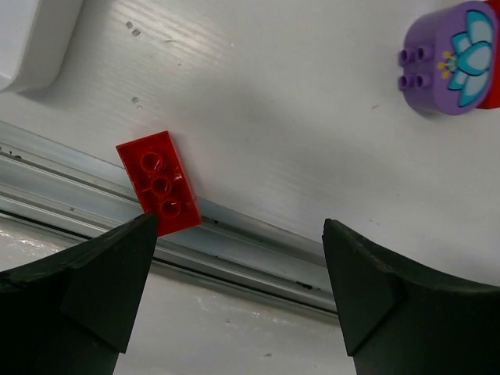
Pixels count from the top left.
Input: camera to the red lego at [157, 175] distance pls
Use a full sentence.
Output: The scene depth at the red lego at [157, 175] is 7.5 in.
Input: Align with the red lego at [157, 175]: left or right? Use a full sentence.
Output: To grasp the red lego at [157, 175], the jaws have to slide left.
